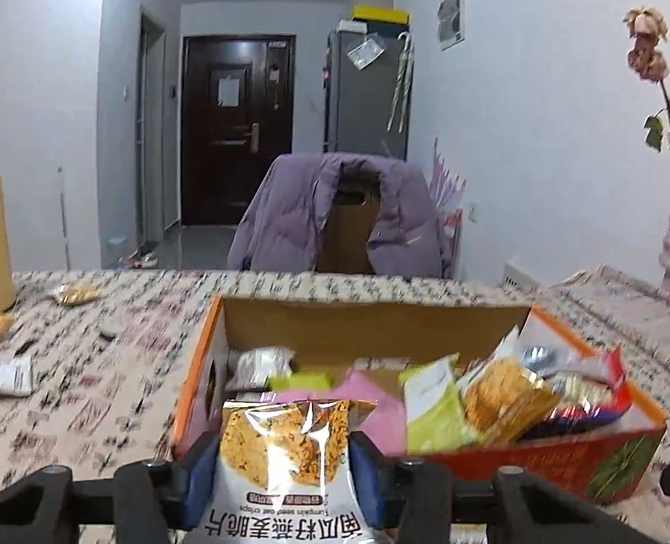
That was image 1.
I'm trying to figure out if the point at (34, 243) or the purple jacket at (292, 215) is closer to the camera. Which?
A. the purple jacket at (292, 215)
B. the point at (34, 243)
A
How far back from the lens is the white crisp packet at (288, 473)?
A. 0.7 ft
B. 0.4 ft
B
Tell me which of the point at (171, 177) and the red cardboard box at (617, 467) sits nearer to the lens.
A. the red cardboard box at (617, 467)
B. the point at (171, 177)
A
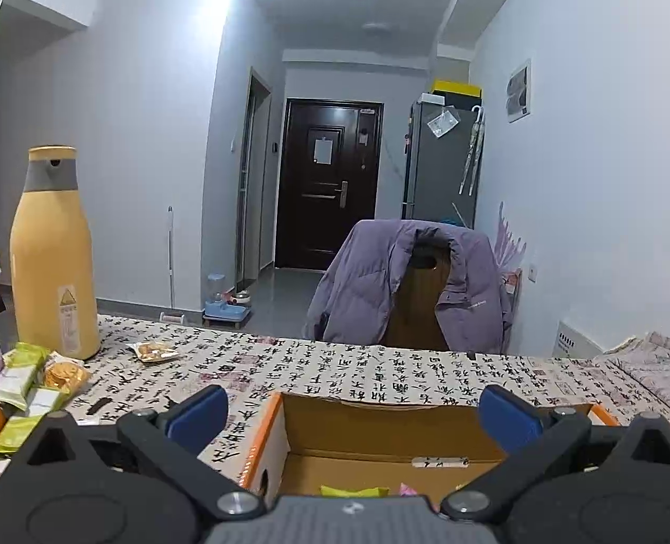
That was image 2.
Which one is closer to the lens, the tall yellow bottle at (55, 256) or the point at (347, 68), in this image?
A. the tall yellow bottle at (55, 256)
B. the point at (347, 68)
A
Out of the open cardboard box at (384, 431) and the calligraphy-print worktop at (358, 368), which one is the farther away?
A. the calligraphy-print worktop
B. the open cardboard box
A
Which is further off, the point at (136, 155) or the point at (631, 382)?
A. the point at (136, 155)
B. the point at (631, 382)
A
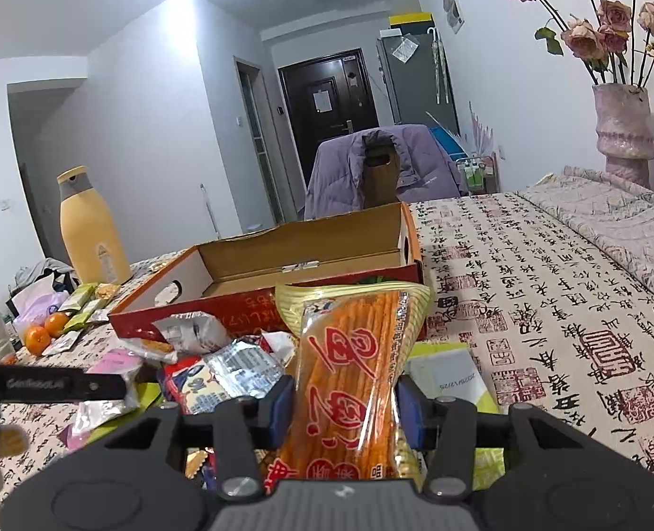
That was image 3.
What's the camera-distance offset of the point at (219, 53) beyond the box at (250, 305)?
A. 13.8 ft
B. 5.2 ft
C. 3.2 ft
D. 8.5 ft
D
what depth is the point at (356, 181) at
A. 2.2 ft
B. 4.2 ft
B
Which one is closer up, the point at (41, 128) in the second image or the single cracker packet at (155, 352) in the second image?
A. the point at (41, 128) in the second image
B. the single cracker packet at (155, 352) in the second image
B
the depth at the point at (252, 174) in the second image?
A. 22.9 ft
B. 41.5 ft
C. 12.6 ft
C
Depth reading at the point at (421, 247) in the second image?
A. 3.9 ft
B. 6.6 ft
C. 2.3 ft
A
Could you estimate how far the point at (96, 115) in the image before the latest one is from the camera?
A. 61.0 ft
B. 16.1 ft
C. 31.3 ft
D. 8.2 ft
D
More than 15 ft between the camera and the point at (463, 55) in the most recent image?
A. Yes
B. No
B
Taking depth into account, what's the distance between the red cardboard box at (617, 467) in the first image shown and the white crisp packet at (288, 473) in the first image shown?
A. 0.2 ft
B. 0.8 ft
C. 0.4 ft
B
